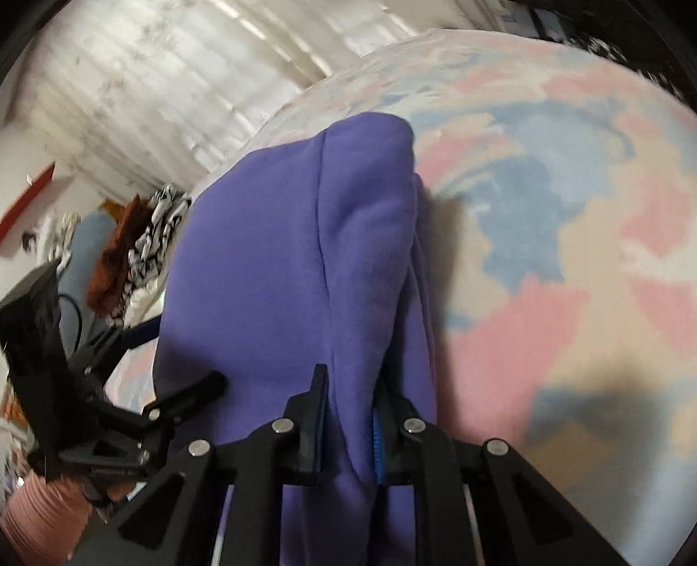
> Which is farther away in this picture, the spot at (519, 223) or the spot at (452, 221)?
the spot at (452, 221)
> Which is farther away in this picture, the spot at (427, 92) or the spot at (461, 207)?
the spot at (427, 92)
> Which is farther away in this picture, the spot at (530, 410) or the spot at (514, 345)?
the spot at (514, 345)
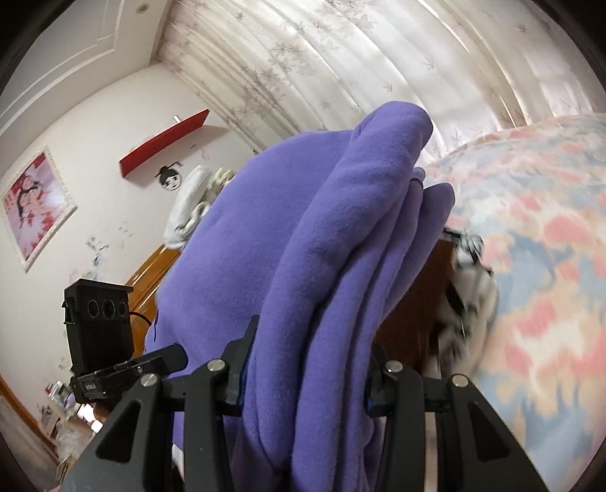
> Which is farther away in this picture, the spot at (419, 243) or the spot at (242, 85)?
the spot at (242, 85)
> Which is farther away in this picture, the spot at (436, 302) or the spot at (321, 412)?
the spot at (436, 302)
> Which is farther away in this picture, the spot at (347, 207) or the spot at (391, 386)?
the spot at (347, 207)
